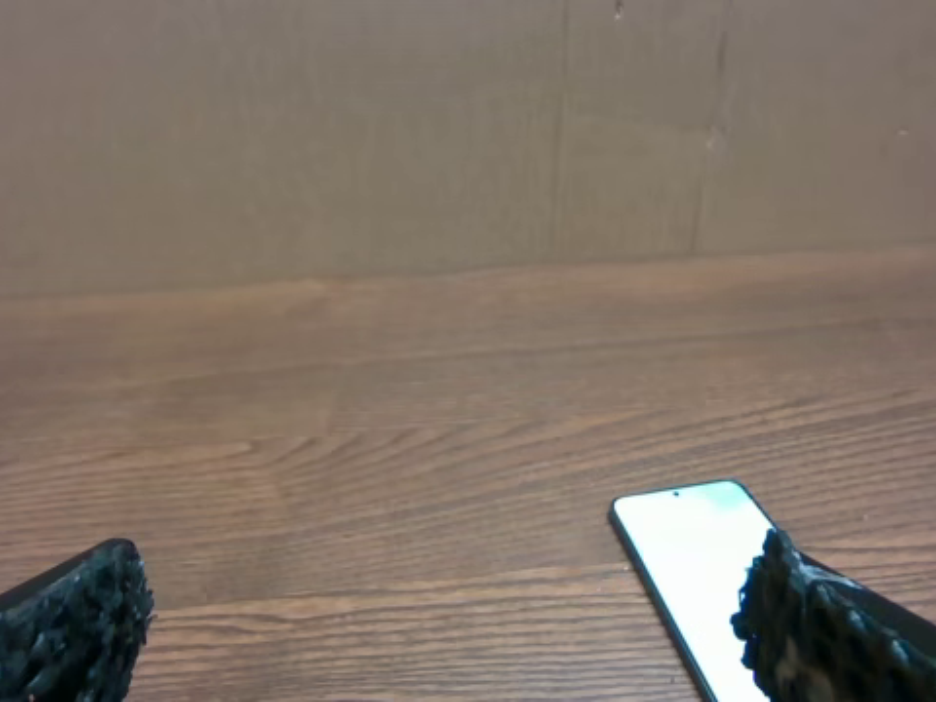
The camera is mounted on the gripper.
### Estimate the camera's range to the phone seen at [693, 527].
(a) 54.7 cm
(b) 31.6 cm
(c) 164.2 cm
(d) 94.8 cm
b

### How far sideways must you move the gripper to be aligned with the phone seen at [693, 527]?
(a) 11.8 cm to the right
(b) 11.8 cm to the left
a

